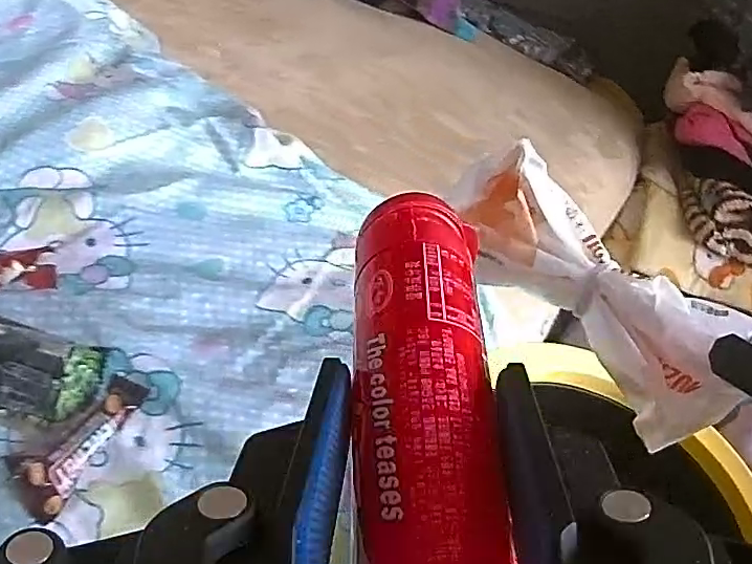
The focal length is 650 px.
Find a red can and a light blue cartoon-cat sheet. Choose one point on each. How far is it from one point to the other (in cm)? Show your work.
Red can: pixel (432, 552), depth ≈ 8.8 cm
Light blue cartoon-cat sheet: pixel (222, 330), depth ≈ 34.1 cm
Gap across the image ≈ 11.3 cm
Depth gap = 34.1 - 8.8 = 25.3 cm
Straight-line distance = √(gap across the image² + depth gap²) = √(11.3² + 25.3²) = 27.7 cm
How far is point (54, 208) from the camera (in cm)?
34.7
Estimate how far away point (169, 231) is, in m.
0.376
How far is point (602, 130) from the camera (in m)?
1.101
